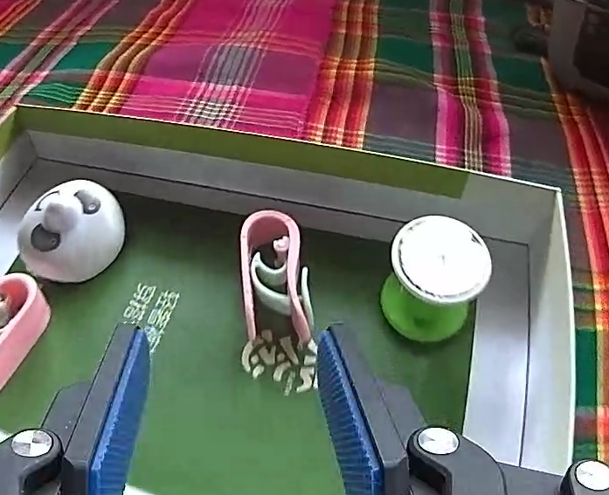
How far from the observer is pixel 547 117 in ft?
0.911

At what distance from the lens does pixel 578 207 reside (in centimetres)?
23.7

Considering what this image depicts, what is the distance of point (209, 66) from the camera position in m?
0.291

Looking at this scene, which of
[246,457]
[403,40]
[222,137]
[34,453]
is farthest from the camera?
[403,40]

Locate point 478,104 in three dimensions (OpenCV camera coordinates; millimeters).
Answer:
(98, -77, 280)

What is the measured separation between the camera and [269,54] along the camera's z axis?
11.72 inches

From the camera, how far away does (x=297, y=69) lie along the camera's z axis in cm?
28.9

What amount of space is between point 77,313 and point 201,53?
178 millimetres

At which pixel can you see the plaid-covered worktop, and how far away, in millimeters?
(232,57), 298 millimeters

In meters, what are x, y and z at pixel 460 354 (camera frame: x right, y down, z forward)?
(0.057, 0.039, 0.188)

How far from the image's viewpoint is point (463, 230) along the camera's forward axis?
0.589 ft

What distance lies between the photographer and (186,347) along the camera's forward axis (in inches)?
7.36

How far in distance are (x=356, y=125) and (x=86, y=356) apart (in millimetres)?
169

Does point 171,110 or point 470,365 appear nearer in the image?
point 470,365

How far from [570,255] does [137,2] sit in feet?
1.080

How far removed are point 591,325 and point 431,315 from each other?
0.074 m

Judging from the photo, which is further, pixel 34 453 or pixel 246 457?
pixel 246 457

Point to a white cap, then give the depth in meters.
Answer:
(438,275), 0.170 meters

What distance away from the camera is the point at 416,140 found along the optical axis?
259 mm
